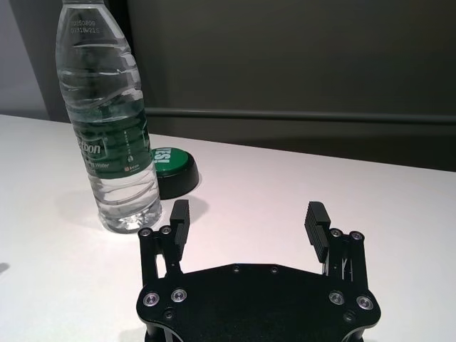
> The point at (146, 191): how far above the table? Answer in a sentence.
Relative to the table, the height of the point at (146, 191) is 0.044 meters.
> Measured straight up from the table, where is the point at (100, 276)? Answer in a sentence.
Measured up from the table, the point at (100, 276) is at 0.000 meters.
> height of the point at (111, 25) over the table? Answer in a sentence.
The point at (111, 25) is 0.190 meters above the table.
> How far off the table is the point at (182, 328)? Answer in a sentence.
Measured up from the table, the point at (182, 328) is at 0.112 meters.
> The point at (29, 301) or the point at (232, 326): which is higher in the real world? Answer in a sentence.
The one that's higher is the point at (232, 326).
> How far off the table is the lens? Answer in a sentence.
The lens's height over the table is 0.201 meters.
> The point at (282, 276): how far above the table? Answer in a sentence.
Relative to the table, the height of the point at (282, 276) is 0.112 meters.
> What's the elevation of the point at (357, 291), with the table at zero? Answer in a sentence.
The point at (357, 291) is 0.111 meters above the table.
